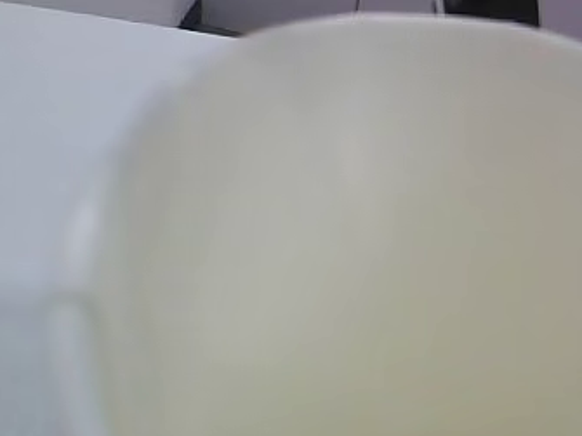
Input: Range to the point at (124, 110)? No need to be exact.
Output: It's 0.38 meters away.
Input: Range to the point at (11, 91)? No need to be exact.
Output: It's 0.39 meters away.
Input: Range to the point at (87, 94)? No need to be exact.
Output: It's 0.39 meters away.
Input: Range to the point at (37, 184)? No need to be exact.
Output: It's 0.33 meters away.
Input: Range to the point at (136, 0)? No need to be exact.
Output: It's 1.47 meters away.
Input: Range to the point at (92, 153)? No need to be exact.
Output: It's 0.35 meters away.
